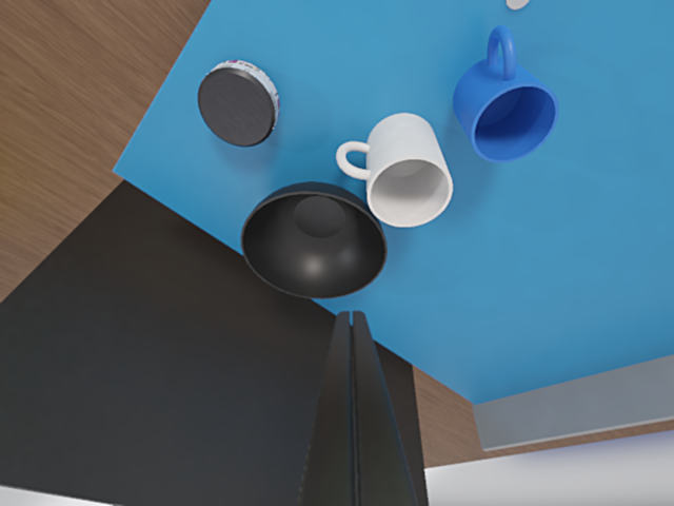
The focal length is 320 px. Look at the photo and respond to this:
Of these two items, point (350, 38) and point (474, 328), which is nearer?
point (350, 38)

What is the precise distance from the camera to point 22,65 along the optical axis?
3.816ft

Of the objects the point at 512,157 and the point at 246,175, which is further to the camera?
the point at 246,175

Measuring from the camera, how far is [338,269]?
0.513 m

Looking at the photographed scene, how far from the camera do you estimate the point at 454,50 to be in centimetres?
33.1

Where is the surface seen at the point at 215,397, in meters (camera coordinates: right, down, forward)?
(-0.230, 0.274, 0.612)

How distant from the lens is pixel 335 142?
40.7cm

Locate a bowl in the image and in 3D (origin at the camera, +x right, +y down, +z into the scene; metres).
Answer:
(314,240), at (-0.036, -0.019, 0.517)

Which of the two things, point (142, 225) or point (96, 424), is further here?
point (142, 225)

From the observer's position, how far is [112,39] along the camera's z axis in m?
1.090

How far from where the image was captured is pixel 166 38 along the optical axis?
3.540 ft

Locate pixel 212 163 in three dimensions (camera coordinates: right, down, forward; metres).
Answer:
(-0.169, -0.120, 0.438)

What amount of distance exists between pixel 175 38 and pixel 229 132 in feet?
3.294

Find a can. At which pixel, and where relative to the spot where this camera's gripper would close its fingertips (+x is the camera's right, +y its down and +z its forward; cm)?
[238, 103], offset (-11.1, -18.2, 23.1)

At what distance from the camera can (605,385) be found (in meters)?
0.750

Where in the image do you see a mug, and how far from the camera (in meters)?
(403, 180), 0.424 meters

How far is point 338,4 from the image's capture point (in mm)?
311

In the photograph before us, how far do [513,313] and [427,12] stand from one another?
53.7 centimetres

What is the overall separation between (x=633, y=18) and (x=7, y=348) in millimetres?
822

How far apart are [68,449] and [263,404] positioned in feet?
1.060
